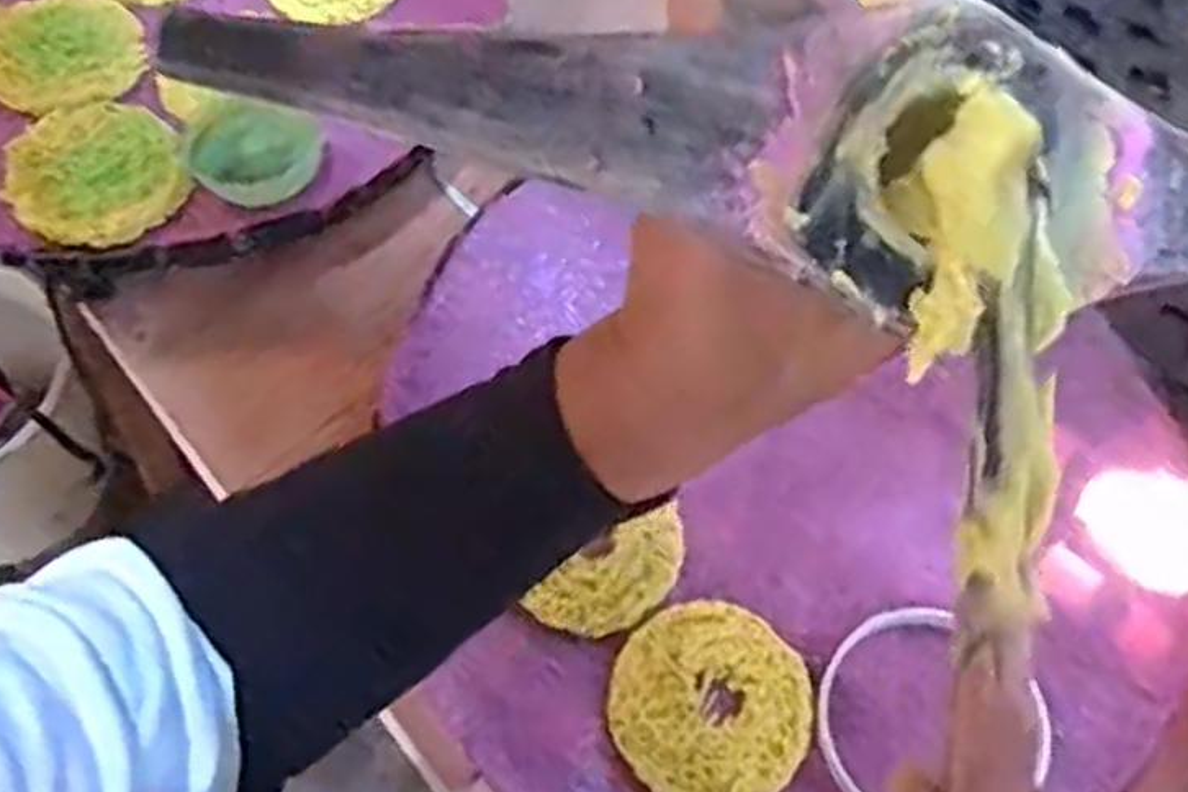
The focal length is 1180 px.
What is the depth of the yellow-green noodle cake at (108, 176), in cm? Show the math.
Endpoints: (1, 182), (193, 182)
True span ≈ 8.7 cm
Span in pixels = 193 - 1 = 192 px
Distance = focal length * true span / span in pixels = 1180 * 8.7 / 192 = 53.5 cm
